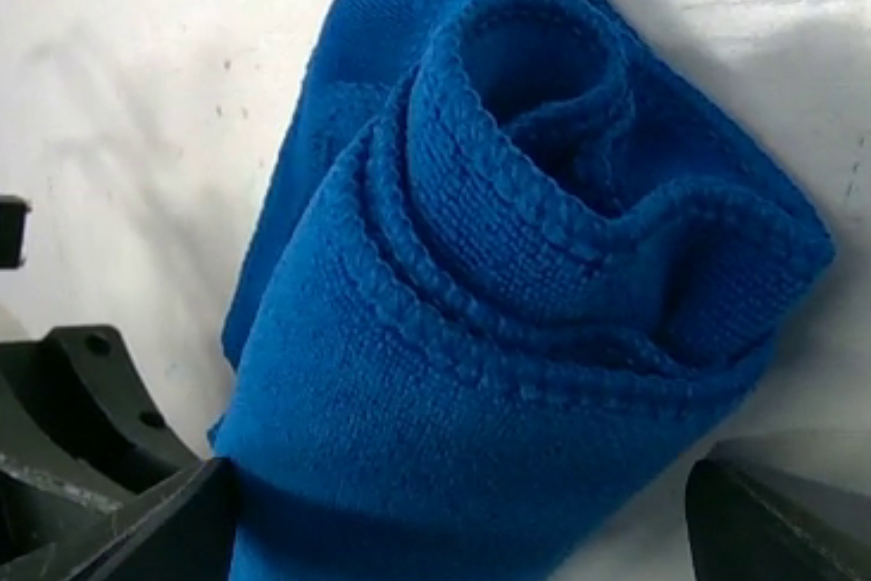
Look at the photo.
The lateral move that lines the hand up with the blue terry towel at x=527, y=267 is eight millimetres right.
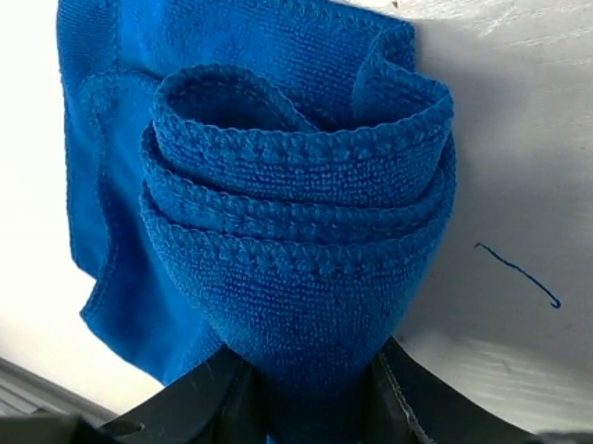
The lateral move that lines the hand up with the blue terry towel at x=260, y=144 is eight millimetres left.
